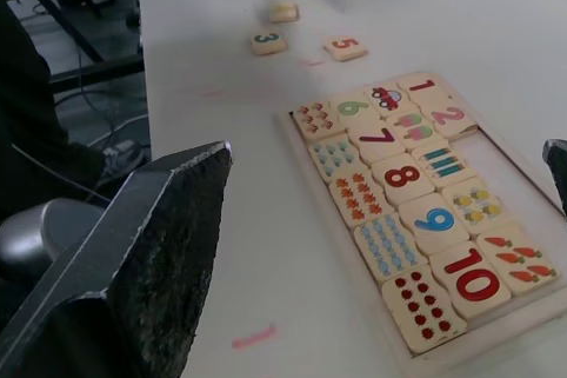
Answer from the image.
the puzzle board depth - 10 in
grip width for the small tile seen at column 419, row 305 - 1 in
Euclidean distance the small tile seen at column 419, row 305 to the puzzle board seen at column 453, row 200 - 3 in
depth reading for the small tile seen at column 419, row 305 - 8 in
